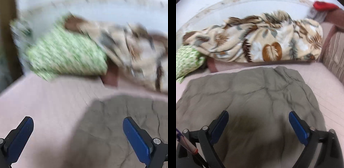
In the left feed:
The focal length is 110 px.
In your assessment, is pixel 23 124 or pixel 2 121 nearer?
pixel 23 124

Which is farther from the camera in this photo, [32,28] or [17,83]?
[32,28]

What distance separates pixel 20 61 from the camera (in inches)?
35.94

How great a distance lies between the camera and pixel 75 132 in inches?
10.28

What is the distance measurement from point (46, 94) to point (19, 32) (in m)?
0.65

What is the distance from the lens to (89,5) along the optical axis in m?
0.71

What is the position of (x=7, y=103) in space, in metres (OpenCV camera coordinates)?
(-0.394, 0.099, 0.464)

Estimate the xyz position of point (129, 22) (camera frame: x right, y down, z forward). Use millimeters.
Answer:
(343, -452, 683)

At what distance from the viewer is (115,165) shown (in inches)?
6.57

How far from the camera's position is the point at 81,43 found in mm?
553

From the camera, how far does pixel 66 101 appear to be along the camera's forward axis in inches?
19.27

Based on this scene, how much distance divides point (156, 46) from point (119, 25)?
0.31 metres

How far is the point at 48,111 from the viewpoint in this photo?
0.43 metres

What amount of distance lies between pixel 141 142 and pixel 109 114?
0.735 feet

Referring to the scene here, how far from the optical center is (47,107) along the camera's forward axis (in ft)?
1.47

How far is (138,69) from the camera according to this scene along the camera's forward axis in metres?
0.52

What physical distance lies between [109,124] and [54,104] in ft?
0.93

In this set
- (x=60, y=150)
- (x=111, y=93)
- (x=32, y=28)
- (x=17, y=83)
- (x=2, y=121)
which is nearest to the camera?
(x=60, y=150)

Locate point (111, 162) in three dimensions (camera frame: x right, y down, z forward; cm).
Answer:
(5.5, 15.3, 17.3)

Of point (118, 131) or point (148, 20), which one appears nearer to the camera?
point (118, 131)

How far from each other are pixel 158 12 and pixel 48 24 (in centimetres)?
94.4

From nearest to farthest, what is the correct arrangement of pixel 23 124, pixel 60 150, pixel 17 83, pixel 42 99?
pixel 23 124, pixel 60 150, pixel 42 99, pixel 17 83

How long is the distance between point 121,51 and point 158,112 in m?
0.36
